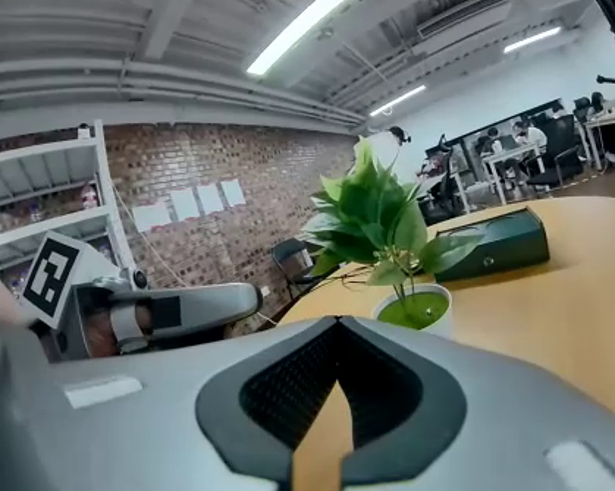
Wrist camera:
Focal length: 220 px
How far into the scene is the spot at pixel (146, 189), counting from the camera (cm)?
179.0
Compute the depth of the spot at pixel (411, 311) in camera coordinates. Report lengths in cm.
27.6
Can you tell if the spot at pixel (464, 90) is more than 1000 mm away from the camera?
Yes
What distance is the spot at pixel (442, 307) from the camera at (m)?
0.250
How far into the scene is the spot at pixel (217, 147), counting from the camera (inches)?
93.9
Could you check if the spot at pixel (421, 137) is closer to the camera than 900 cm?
Yes
